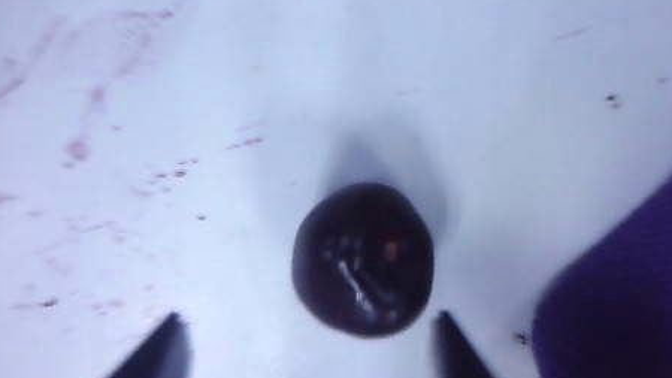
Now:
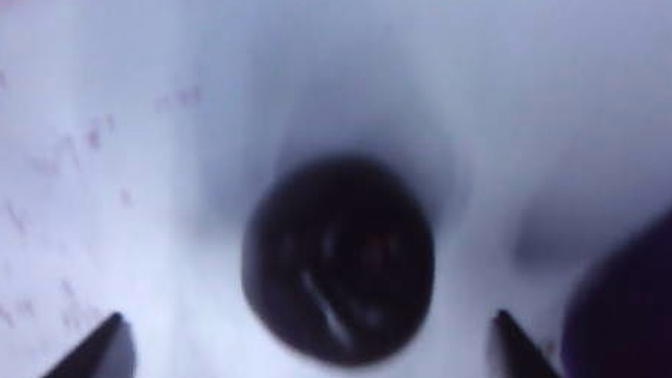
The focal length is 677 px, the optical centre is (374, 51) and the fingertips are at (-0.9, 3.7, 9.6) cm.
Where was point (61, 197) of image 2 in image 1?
[154, 216]
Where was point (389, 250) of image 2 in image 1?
[401, 251]
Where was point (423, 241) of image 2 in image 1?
[425, 246]
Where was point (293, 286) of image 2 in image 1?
[332, 274]
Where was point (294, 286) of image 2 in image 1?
[333, 274]
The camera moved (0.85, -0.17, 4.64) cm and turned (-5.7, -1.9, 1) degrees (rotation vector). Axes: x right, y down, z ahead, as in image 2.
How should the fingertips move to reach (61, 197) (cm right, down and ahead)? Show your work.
In image 1: (154, 216)
Lens distortion: small
Corrected for the turn = (154, 216) rotated by (5.7, 1.9, -1) degrees = (185, 148)
Shift in x = 185 - 61 = 124 px
Pixels from centre = 185 - 374 = -189 px
Depth = (focal length * move right - pixels from centre * move ahead) / shift = (677 * 0.85 - (-189) * 4.64) / 124 = (575.45 - (-876.96)) / 124 = 1452.41 / 124 = 11.7 cm
Right of the camera = (x - centre x) * depth / focal length = (61 - 374) * 11.7 / 677 = -5.4 cm
Down from the camera = (y - centre y) * depth / focal length = (197 - 51) * 11.7 / 677 = 2.5 cm
From the fingertips = (right, down, depth) - fingertips = (-5.4, 2.5, 11.7) - (-0.9, 3.7, 9.6) = (-4.5, -1.2, 2.1) cm
Would closing now pinch that exact spot? no
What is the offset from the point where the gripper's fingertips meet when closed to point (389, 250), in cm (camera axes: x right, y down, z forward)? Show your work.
In image 1: (401, 251)
Lens distortion: small
Corrected for the turn = (401, 251) rotated by (5.7, 1.9, -1) degrees = (425, 179)
Shift in y = 179 - 250 = -71 px
Pixels from centre = 179 - 51 = 128 px
Depth = (focal length * move down - pixels from centre * move ahead) / shift = (677 * (-0.17) - 128 * 4.64) / (-71) = (-115.09 - 593.92) / (-71) = -709.01 / (-71) = 10.0 cm
Right of the camera = (x - centre x) * depth / focal length = (389 - 374) * 10.0 / 677 = 0.2 cm
Down from the camera = (y - centre y) * depth / focal length = (250 - 51) * 10.0 / 677 = 2.9 cm
From the fingertips = (right, down, depth) - fingertips = (0.2, 2.9, 10.0) - (-0.9, 3.7, 9.6) = (1.1, -0.8, 0.4) cm
Would closing now pinch that exact spot? maybe
